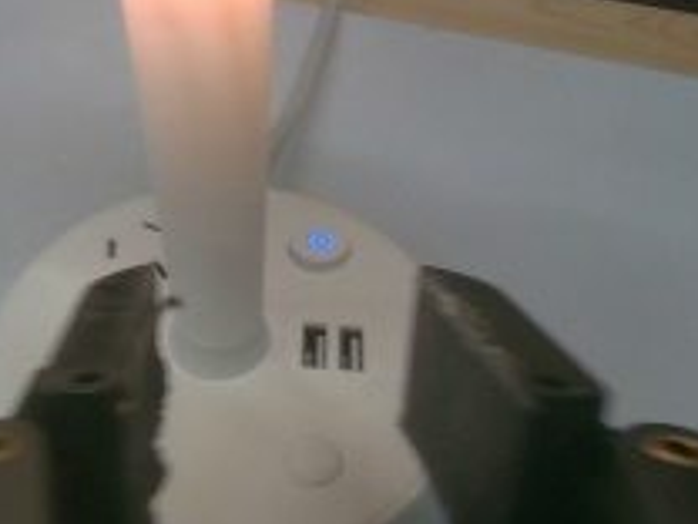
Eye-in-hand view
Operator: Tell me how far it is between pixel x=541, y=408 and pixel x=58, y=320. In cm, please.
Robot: Approximately 13.2 cm
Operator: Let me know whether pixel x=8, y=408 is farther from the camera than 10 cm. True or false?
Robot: True
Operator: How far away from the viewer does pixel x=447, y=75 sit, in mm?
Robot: Approximately 316 mm
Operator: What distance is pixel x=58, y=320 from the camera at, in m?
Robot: Approximately 0.171 m
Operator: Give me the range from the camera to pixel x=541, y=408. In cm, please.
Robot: Approximately 7.3 cm
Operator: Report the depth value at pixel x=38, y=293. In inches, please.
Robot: Approximately 6.9 in
